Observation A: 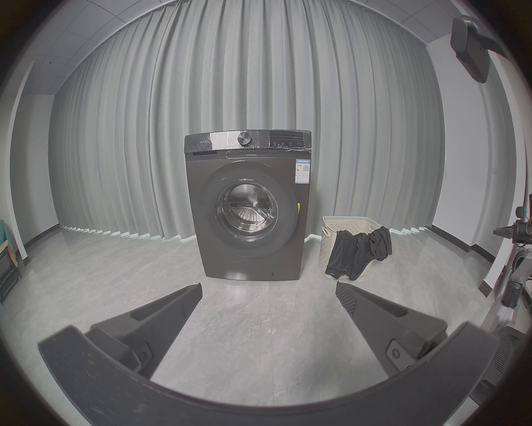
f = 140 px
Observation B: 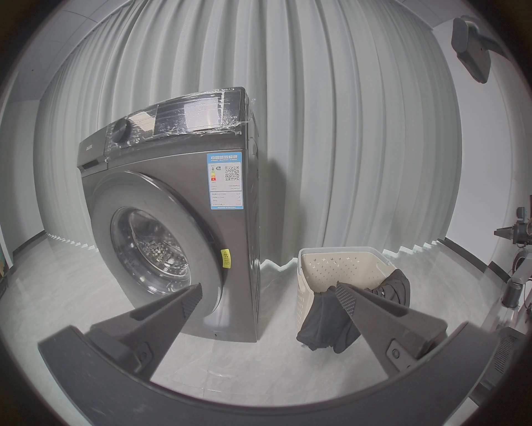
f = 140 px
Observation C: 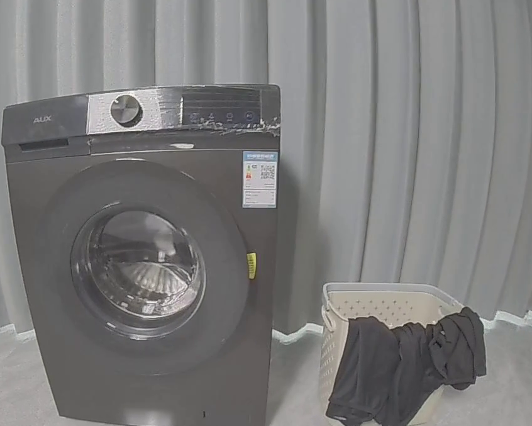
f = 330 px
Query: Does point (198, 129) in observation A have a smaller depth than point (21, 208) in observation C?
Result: no
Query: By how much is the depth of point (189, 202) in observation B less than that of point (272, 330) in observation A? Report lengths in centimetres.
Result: 26.5
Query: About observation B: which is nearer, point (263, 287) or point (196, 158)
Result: point (196, 158)
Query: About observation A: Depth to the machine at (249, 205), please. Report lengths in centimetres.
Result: 73.5
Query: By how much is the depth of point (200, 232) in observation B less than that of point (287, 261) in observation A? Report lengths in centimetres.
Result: 52.0
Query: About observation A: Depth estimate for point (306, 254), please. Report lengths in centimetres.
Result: 110.7
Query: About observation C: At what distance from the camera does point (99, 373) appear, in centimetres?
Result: 66.6
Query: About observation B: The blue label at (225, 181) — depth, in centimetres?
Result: 26.2
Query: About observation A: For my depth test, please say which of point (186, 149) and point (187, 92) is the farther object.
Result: point (187, 92)
